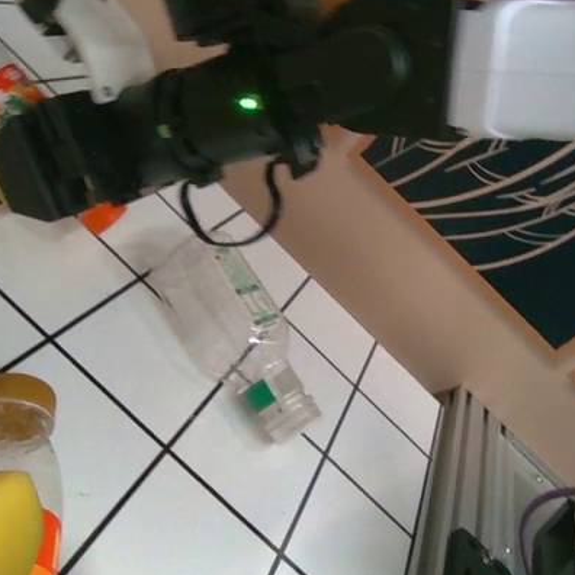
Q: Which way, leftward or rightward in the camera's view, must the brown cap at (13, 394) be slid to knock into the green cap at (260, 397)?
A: Rightward
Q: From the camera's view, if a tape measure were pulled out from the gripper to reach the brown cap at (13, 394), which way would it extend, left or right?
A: Left
